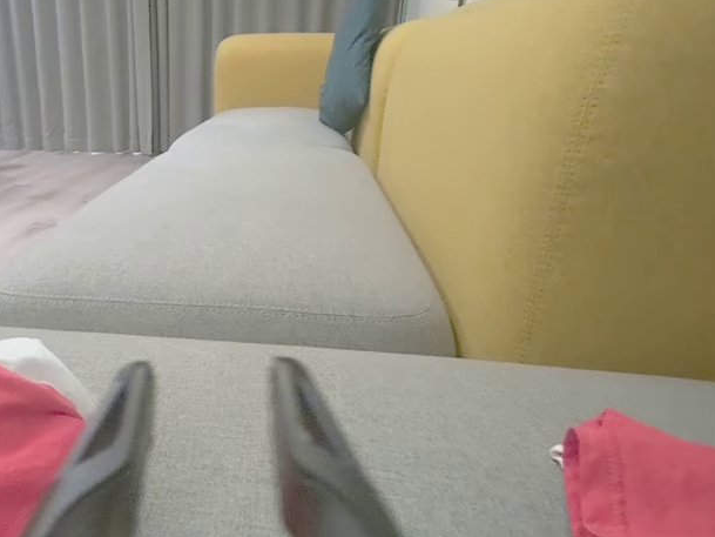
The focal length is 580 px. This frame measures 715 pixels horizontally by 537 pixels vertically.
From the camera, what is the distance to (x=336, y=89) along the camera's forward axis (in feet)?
6.18

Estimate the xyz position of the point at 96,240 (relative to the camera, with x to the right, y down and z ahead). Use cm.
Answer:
(-32.3, -4.0, 68.7)

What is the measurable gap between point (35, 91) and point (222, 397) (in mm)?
3930

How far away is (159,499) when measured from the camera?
0.25m

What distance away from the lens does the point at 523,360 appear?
1.982 ft

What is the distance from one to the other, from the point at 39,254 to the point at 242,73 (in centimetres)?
235.8

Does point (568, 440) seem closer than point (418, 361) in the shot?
Yes

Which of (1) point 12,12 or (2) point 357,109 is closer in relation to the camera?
(2) point 357,109

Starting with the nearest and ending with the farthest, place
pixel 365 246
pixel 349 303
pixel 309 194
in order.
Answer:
pixel 349 303 → pixel 365 246 → pixel 309 194

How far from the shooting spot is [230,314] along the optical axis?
605 millimetres

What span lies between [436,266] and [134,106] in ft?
10.88

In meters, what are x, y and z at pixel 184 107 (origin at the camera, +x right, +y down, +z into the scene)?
(-1.078, -1.026, 3.644)

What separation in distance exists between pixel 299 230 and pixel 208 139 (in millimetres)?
972

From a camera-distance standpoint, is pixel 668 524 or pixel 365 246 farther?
pixel 365 246

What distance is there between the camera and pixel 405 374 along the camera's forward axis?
1.375 feet

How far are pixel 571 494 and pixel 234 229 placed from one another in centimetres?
54.5

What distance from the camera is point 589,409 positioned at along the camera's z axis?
40.3 cm

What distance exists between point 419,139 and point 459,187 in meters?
0.31

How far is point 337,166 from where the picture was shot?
1.32m

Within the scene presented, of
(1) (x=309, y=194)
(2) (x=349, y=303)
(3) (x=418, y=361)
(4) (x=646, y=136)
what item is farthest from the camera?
(1) (x=309, y=194)

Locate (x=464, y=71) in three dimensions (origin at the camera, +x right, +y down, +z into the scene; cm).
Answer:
(13.3, -25.9, 85.7)

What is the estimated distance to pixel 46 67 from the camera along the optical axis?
346.9 centimetres

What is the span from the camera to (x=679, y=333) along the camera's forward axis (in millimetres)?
582
